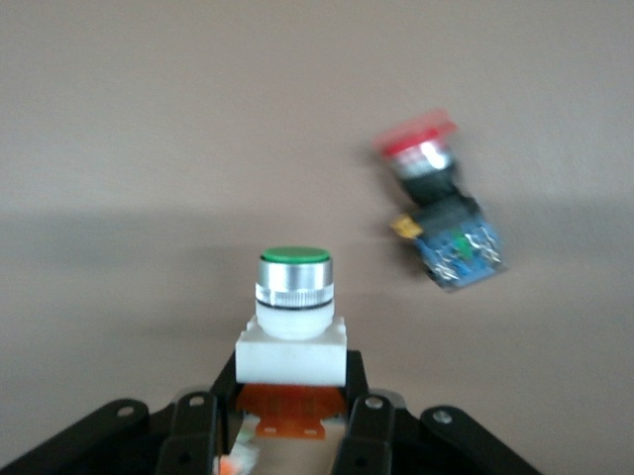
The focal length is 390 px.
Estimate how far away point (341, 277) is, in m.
0.21
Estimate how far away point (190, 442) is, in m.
0.09
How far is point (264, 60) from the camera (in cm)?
19.9
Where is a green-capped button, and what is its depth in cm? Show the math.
Pixel: (289, 254)
Opposite edges: (262, 255), (329, 255)
Size in the image = 329 - 262 = 67 px
Real size ≈ 2.3 cm
Depth = focal length · real size / size in the image = 390 · 2.3 / 67 = 13.4 cm
